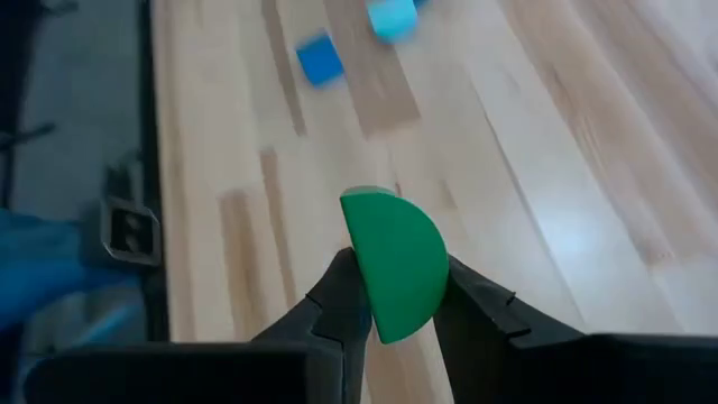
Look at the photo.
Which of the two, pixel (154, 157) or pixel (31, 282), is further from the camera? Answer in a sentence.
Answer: Pixel (31, 282) lies farther out.
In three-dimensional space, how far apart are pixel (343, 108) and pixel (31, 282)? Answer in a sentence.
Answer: My estimate is 73.5 centimeters.
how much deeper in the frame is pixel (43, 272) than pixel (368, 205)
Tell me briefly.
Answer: By about 59.3 centimeters.
